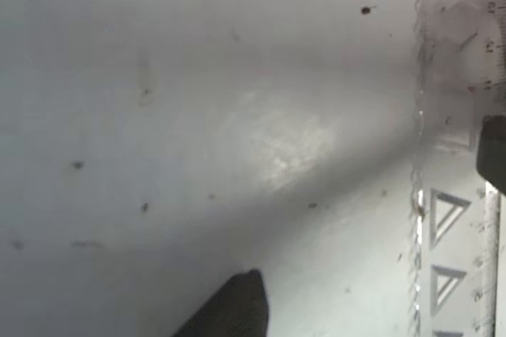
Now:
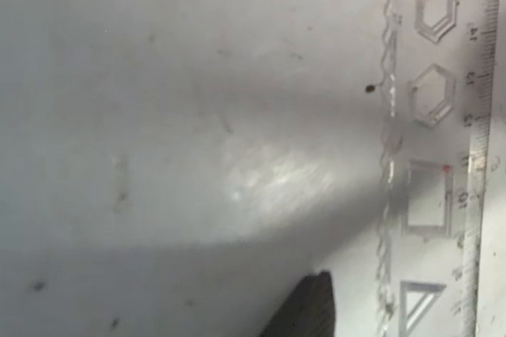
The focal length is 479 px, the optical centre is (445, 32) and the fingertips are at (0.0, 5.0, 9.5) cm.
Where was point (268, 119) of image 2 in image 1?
[272, 32]
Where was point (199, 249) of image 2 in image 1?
[219, 146]
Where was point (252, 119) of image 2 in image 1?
[258, 31]
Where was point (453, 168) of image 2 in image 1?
[477, 90]
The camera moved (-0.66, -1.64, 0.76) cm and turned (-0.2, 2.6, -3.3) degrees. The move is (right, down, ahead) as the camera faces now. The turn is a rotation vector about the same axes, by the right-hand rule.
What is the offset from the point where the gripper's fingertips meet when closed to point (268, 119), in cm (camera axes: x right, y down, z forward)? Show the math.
Match in image 1: (272, 32)
Lens distortion: small
Corrected for the turn = (272, 32) rotated by (0.2, -2.6, 3.3) degrees = (247, 20)
Parallax in y = 20 − 119 = -99 px
Pixels from centre = 20 − 32 = -12 px
Depth = (focal length × move down − pixels from centre × move ahead) ÷ parallax = (479 × (-1.64) − (-12) × 0.76) ÷ (-99) = (-785.56 − (-9.12)) ÷ (-99) = -776.44 ÷ (-99) = 7.8 cm
Right of the camera = (x − centre x) × depth ÷ focal length = (268 − 445) × 7.8 ÷ 479 = -2.9 cm
Down from the camera = (y − centre y) × depth ÷ focal length = (119 − 32) × 7.8 ÷ 479 = 1.4 cm
Offset = (right, down, depth) − fingertips = (-2.9, 1.4, 7.8) − (0.0, 5.0, 9.5) = (-2.9, -3.6, -1.7) cm
Between the fingers? no
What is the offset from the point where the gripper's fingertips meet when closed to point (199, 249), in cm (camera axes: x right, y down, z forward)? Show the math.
Match in image 1: (219, 146)
Lens distortion: small
Corrected for the turn = (219, 146) rotated by (0.2, -2.6, 3.3) degrees = (186, 133)
Parallax in y = 133 − 249 = -116 px
Pixels from centre = 133 − 32 = 101 px
Depth = (focal length × move down − pixels from centre × move ahead) ÷ parallax = (479 × (-1.64) − 101 × 0.76) ÷ (-116) = (-785.56 − 76.76) ÷ (-116) = -862.32 ÷ (-116) = 7.4 cm
Right of the camera ≈ -3.8 cm
Down from the camera ≈ 3.2 cm
Offset = (right, down, depth) − fingertips = (-3.8, 3.2, 7.4) − (0.0, 5.0, 9.5) = (-3.8, -1.8, -2.1) cm
Between the fingers? no
